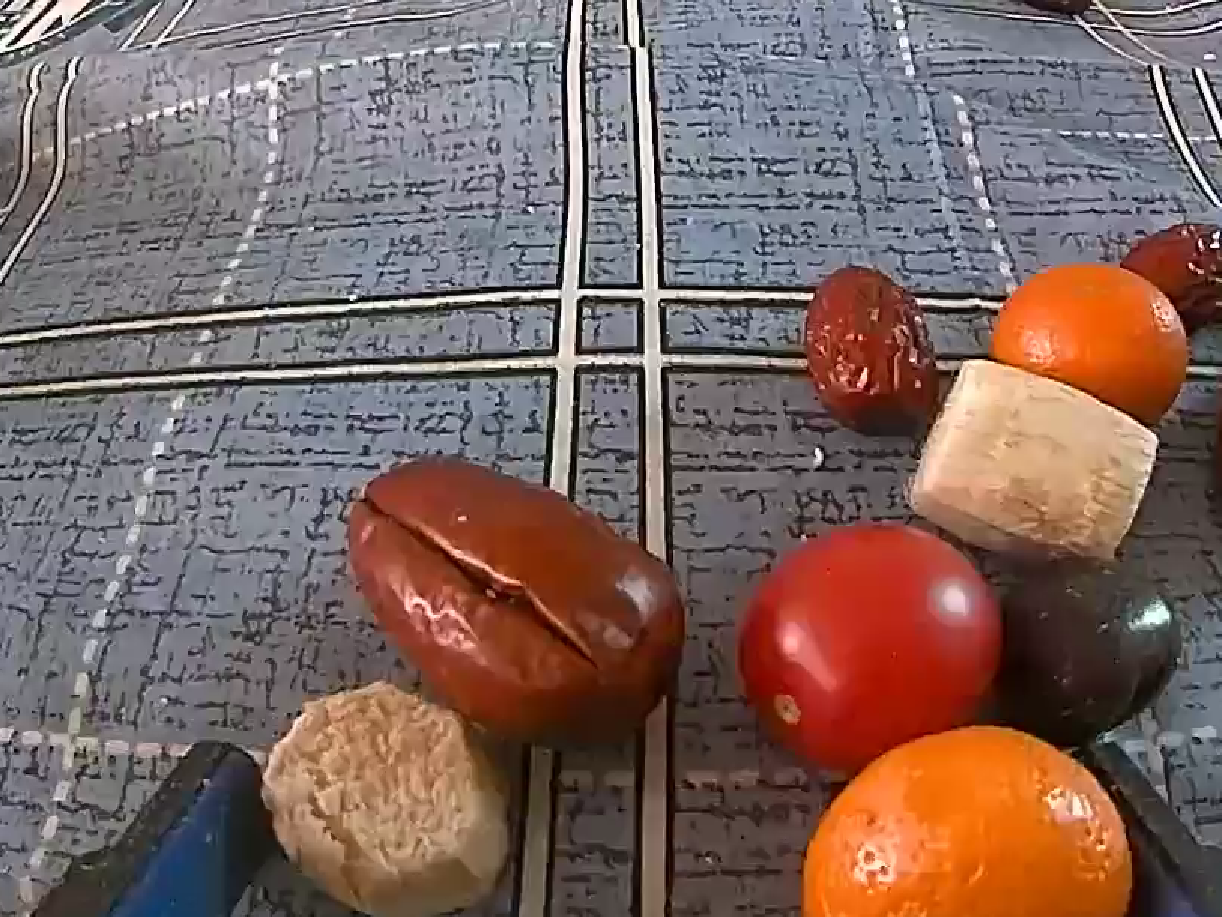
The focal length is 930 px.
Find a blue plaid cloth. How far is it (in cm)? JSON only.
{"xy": [364, 250], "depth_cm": 17.5}
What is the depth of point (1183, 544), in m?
0.133
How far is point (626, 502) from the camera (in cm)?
14.0
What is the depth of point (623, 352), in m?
0.157
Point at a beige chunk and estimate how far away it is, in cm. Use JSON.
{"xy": [387, 801], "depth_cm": 9.6}
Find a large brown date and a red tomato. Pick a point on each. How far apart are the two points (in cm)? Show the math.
Large brown date: pixel (514, 594), depth ~ 10.1 cm
Red tomato: pixel (866, 639), depth ~ 9.9 cm
Offset across the image ~ 3.9 cm
Depth offset = 10.1 - 9.9 = 0.2 cm
Straight-line distance = sqrt(offset across the image**2 + depth offset**2) = sqrt(3.9**2 + 0.2**2) = 3.9 cm
